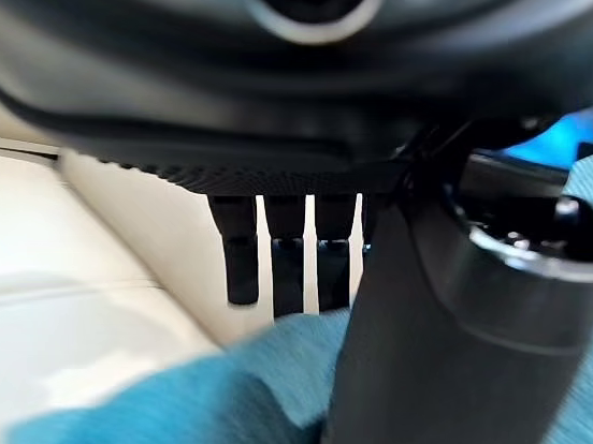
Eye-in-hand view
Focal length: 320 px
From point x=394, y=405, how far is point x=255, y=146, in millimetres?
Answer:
67
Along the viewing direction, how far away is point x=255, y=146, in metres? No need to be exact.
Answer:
0.06
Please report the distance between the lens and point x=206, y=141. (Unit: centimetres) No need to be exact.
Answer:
6
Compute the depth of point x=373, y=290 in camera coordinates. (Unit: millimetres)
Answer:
77
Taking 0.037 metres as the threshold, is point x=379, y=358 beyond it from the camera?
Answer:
yes
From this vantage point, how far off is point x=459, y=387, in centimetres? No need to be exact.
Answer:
7
